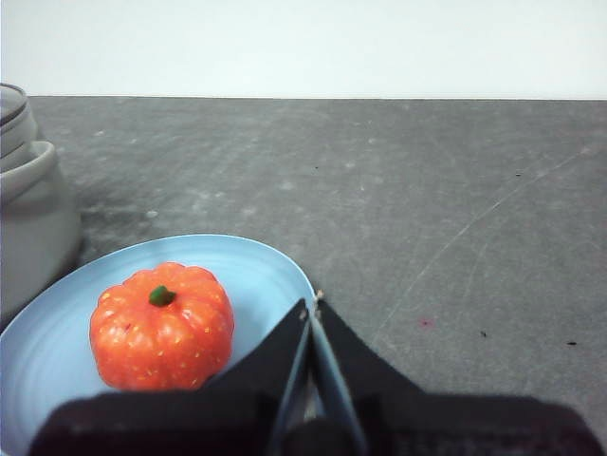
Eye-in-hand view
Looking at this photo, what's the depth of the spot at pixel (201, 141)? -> Roughly 61.4 centimetres from the viewpoint.
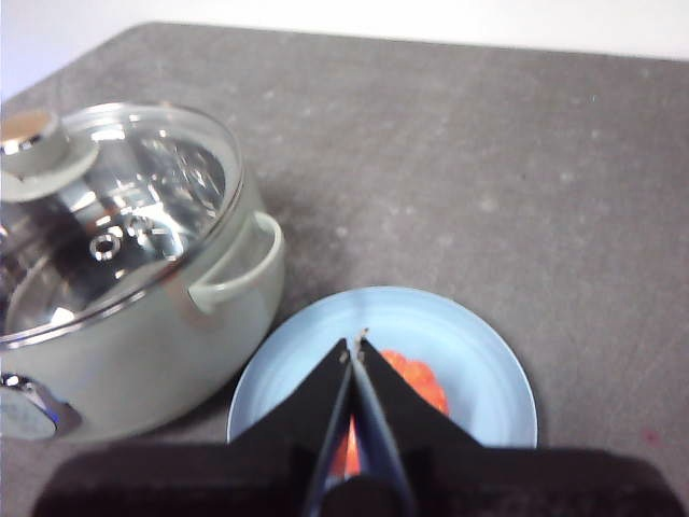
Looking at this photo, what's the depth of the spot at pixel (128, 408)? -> Roughly 30.1 centimetres from the viewpoint.
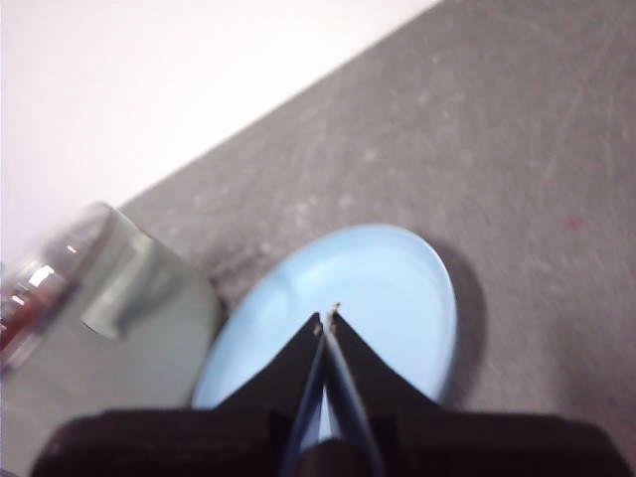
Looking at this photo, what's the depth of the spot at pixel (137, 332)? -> Roughly 30.2 centimetres from the viewpoint.
